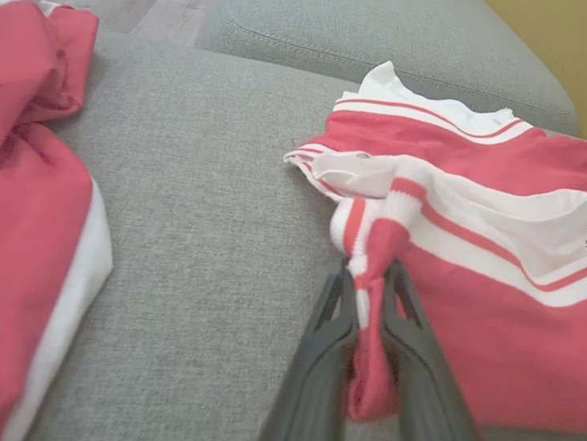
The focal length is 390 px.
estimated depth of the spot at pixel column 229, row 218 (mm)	183
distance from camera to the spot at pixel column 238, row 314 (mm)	150
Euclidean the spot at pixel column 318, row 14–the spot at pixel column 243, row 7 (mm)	91
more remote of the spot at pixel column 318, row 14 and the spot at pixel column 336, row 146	spot at pixel column 318, row 14
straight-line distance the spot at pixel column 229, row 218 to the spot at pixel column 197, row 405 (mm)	81
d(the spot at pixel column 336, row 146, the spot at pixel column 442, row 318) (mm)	134
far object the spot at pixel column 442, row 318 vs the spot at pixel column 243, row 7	spot at pixel column 243, row 7
